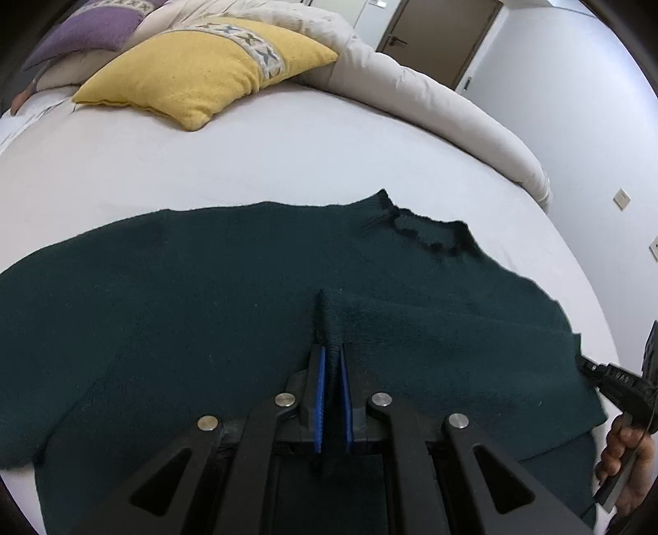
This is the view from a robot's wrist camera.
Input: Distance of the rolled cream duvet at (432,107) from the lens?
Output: 0.41 m.
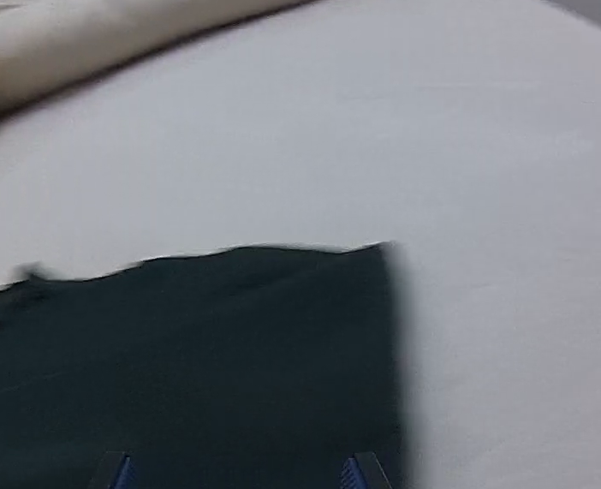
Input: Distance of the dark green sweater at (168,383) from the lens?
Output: 0.21 m.
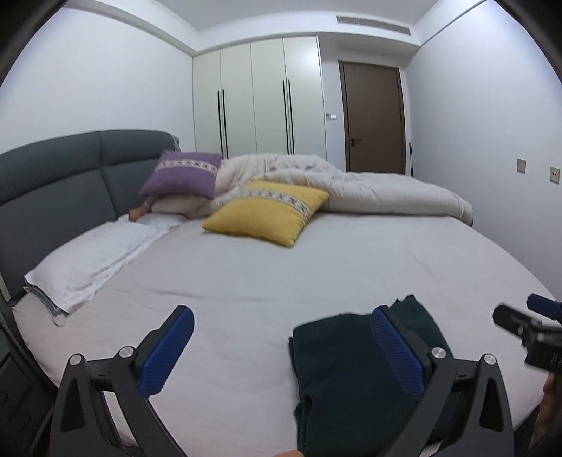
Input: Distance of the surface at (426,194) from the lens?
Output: 0.80 m.
